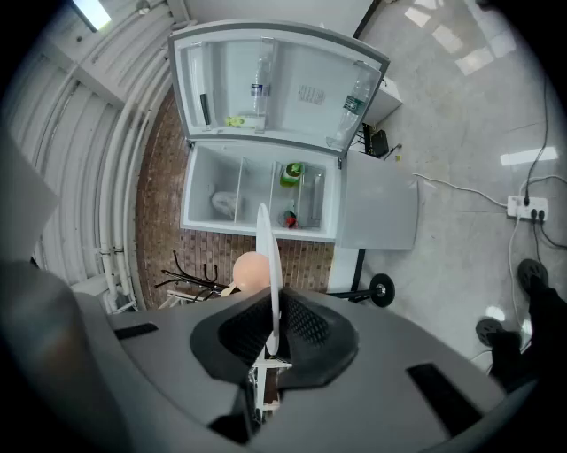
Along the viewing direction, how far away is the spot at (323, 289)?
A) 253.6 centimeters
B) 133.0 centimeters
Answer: B) 133.0 centimeters
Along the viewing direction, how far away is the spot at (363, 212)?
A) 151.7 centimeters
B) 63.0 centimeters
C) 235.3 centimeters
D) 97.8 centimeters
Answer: B) 63.0 centimeters
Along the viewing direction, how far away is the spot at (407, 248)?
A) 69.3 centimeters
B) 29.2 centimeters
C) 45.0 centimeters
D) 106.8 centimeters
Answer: A) 69.3 centimeters
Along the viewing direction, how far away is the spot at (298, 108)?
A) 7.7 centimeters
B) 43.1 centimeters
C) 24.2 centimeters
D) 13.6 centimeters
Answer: B) 43.1 centimeters
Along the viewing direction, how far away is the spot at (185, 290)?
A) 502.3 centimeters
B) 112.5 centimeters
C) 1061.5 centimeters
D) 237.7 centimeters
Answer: B) 112.5 centimeters
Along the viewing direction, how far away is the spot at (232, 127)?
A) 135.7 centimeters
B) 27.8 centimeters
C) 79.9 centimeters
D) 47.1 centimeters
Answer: D) 47.1 centimeters
